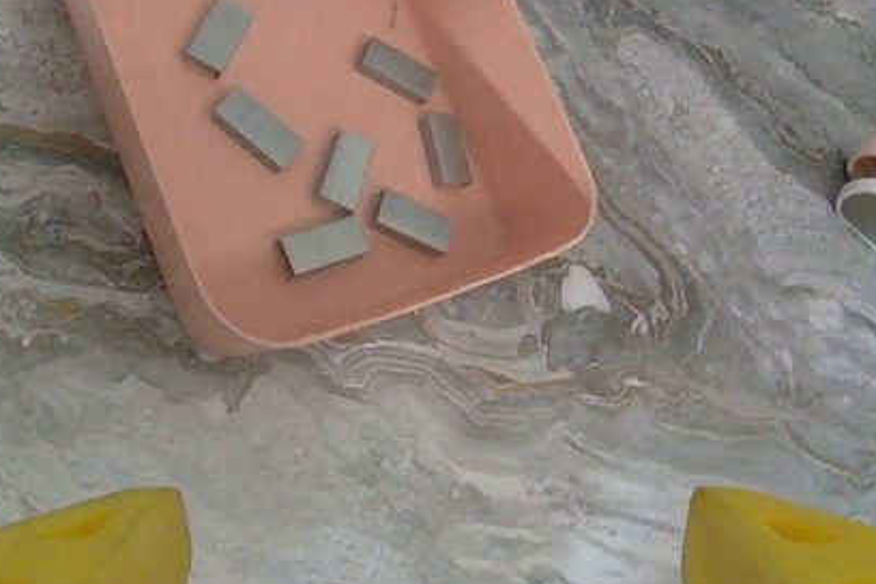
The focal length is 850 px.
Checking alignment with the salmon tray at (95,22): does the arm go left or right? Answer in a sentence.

In the photo, the salmon tray at (95,22) is found to the left of the gripper.

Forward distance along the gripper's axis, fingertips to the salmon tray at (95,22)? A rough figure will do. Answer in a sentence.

The forward distance from the fingertips along the approach axis to the salmon tray at (95,22) is 0.14m.

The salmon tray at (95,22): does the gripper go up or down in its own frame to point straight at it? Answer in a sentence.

In the tool frame, the vertical direction toward the salmon tray at (95,22) is up.

